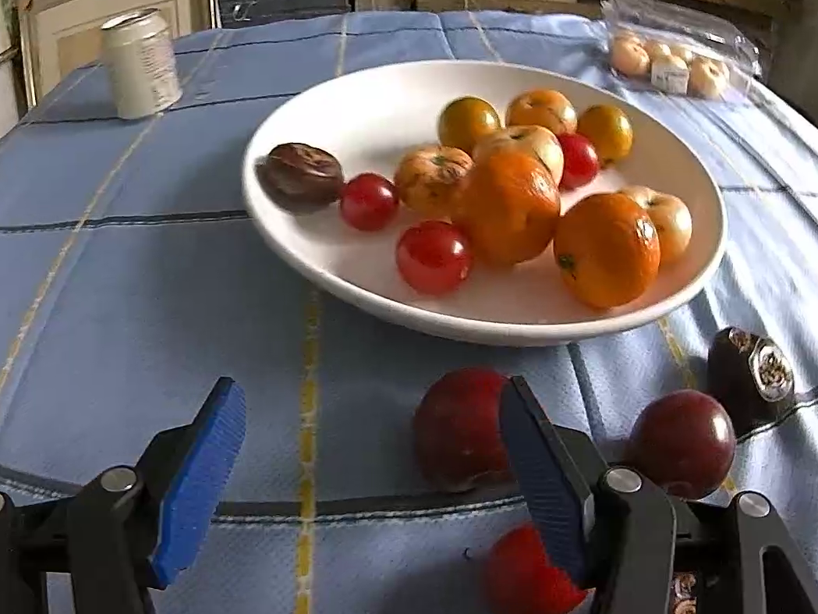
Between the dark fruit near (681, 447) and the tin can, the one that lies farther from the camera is the tin can.
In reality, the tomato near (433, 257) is 0.028 m wide.
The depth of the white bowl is 0.308 m.
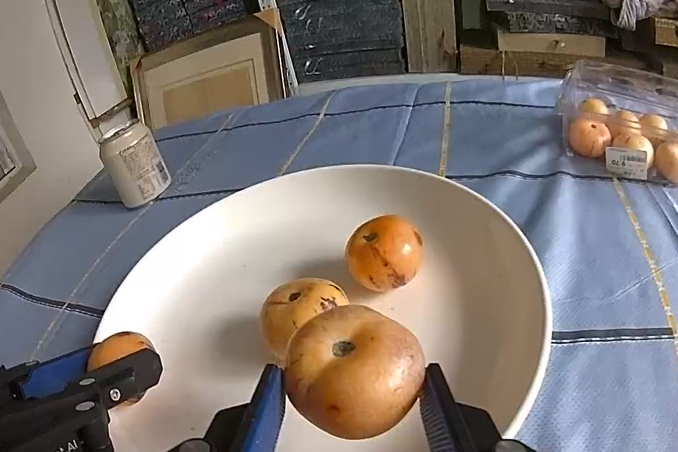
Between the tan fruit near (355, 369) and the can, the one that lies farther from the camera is the can.
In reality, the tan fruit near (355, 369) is 0.040 m wide.
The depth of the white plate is 0.206 m.
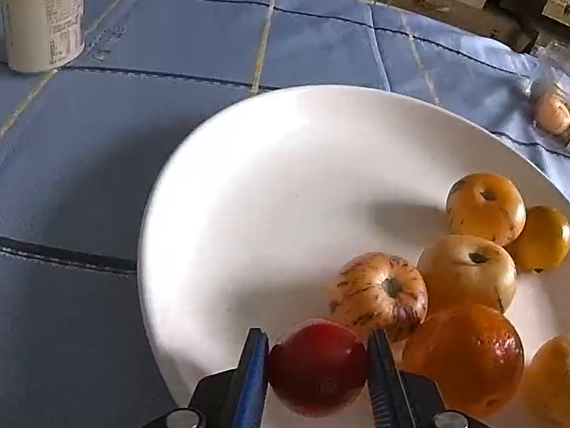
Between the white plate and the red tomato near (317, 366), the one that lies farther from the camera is the white plate.
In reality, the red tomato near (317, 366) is 0.028 m wide.
